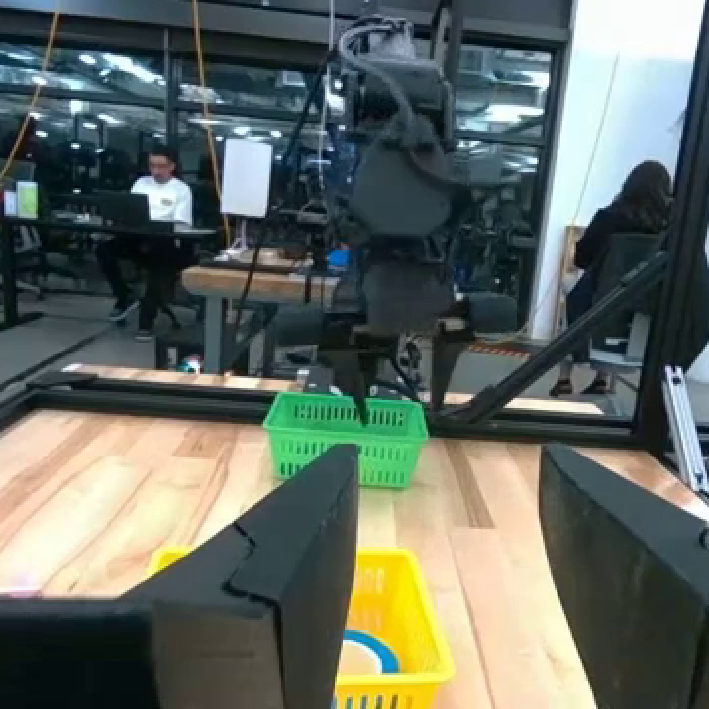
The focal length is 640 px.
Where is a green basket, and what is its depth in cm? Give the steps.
Pixel: (313, 434)
Endpoints: (269, 434), (423, 446)
Size in the image = sqrt((423 - 269)^2 + (446 - 434)^2) = 154 px
Physical size ≈ 14.4 cm
Depth = focal length * physical size / size in the image = 640 * 14.4 / 154 = 59.8 cm
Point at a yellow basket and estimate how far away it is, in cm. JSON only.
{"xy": [393, 608], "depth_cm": 38.8}
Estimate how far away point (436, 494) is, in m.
0.616
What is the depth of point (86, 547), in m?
0.469
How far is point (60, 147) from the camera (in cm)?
450.3
